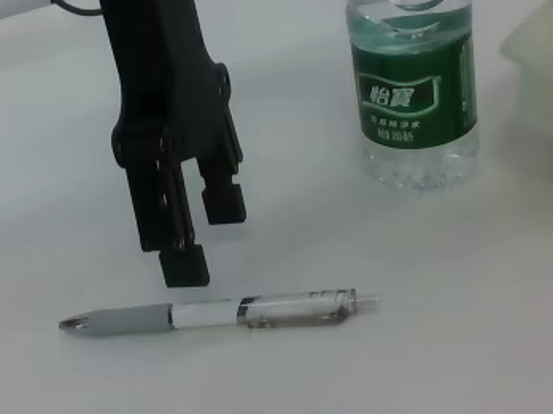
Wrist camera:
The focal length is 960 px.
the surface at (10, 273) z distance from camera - 50.2 cm.
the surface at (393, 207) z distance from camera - 50.1 cm.
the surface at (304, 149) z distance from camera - 56.2 cm.
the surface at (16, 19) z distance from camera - 81.6 cm.
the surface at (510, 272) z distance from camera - 44.6 cm.
